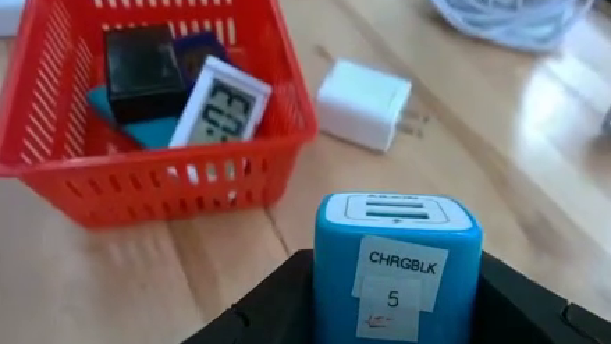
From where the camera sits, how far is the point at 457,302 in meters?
0.082

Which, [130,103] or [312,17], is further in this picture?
[312,17]

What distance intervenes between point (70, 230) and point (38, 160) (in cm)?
3.7

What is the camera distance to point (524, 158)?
0.256m

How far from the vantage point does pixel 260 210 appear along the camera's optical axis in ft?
0.732

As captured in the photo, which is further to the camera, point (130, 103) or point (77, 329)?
point (130, 103)

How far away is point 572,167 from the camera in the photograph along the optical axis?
253mm

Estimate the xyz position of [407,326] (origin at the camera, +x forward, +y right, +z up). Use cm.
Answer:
(8.3, 1.9, -2.9)

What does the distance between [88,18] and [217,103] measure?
0.106 m

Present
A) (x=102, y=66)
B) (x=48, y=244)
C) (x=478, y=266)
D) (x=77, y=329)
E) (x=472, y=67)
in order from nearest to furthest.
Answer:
1. (x=478, y=266)
2. (x=77, y=329)
3. (x=48, y=244)
4. (x=102, y=66)
5. (x=472, y=67)

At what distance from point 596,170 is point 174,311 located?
242 mm

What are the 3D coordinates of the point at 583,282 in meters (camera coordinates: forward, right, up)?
(0.203, 0.134, -0.053)

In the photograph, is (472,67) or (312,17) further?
(312,17)

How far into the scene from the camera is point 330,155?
25.0cm

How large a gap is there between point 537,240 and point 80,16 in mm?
273

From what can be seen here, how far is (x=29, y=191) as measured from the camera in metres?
0.225

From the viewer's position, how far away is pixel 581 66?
1.055 feet

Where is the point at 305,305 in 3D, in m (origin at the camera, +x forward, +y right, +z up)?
(0.084, 0.000, -0.025)

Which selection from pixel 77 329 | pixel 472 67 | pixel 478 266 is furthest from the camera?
pixel 472 67

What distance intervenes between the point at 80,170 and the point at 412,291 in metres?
0.132

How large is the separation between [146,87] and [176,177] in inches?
2.34

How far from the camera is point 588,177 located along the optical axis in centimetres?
24.8

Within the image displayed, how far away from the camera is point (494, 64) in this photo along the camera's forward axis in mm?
314
